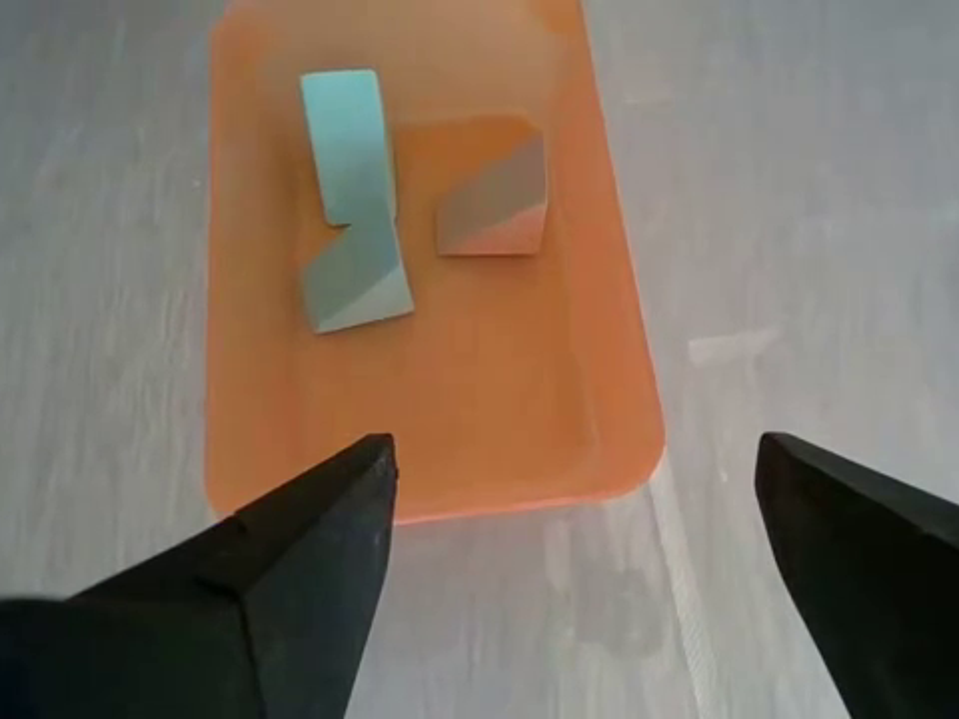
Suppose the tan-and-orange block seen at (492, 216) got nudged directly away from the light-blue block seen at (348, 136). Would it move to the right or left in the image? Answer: right
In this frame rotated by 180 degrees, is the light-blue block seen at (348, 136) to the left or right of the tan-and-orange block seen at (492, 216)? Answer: right
